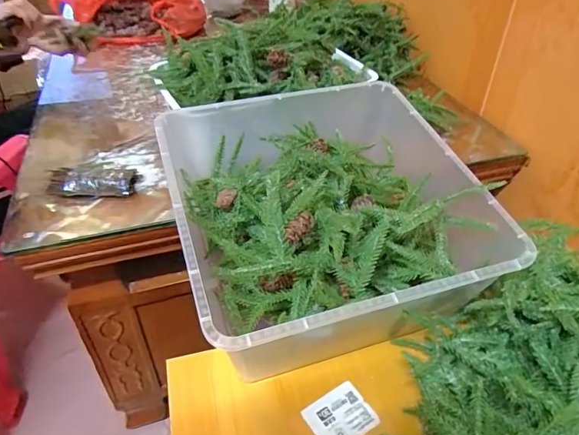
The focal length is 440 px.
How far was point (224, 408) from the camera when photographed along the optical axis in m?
0.434

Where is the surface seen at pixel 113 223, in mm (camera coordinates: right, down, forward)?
(-234, 8, 584)

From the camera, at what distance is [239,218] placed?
455 mm

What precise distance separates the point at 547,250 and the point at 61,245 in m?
0.557

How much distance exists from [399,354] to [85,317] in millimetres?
483

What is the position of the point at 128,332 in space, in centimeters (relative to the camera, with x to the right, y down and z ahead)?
(-26.7, 19.1, 73.2)

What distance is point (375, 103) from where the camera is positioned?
58.1 centimetres

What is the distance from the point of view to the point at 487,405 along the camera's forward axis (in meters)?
0.356

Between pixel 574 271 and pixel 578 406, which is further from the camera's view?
pixel 574 271

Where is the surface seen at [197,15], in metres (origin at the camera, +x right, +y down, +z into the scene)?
(-0.261, -0.571, 1.237)

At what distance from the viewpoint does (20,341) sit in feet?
3.878

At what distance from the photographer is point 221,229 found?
462mm

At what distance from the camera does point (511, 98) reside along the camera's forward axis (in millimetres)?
767

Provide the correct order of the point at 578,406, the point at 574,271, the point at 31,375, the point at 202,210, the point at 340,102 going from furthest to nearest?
the point at 31,375
the point at 340,102
the point at 202,210
the point at 574,271
the point at 578,406

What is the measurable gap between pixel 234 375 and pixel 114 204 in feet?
1.015

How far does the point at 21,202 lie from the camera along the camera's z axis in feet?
2.044

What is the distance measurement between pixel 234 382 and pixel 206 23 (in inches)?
42.69

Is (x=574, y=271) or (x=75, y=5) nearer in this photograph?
(x=574, y=271)

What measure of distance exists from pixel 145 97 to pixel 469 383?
0.778m

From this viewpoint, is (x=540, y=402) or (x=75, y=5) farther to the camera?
(x=75, y=5)

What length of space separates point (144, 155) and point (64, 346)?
0.747m

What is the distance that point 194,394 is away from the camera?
0.438 metres

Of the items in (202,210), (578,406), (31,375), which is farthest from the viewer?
(31,375)
